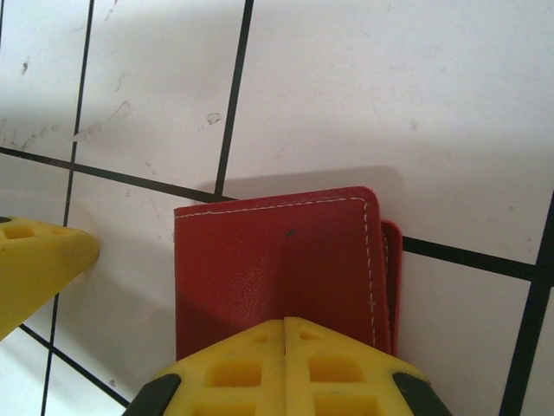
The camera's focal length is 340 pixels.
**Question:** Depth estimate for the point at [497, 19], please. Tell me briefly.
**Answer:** Depth: 8 cm.

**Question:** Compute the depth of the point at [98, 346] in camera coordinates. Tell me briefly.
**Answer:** Around 17 cm.

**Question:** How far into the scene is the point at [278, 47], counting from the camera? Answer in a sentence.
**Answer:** I'd say 12 cm.

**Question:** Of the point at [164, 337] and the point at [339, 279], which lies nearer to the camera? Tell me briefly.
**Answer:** Looks like the point at [339, 279].

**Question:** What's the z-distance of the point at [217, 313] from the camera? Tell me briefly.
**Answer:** Depth: 11 cm.

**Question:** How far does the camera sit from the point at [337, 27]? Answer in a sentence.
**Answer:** I'd estimate 11 cm.

